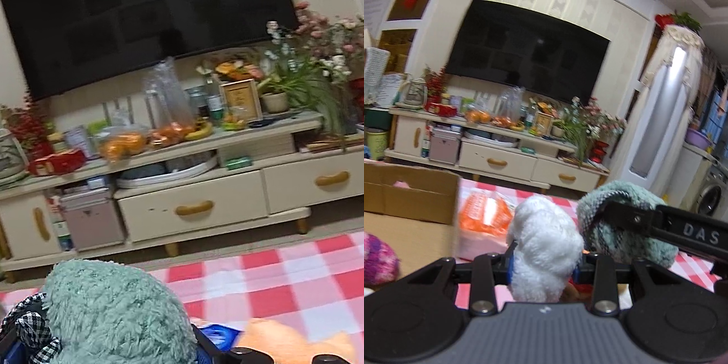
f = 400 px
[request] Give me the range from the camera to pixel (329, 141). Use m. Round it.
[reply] about 1.3 m
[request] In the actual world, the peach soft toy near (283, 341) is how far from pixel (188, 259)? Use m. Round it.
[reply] about 1.1 m
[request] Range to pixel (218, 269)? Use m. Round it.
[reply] about 0.5 m
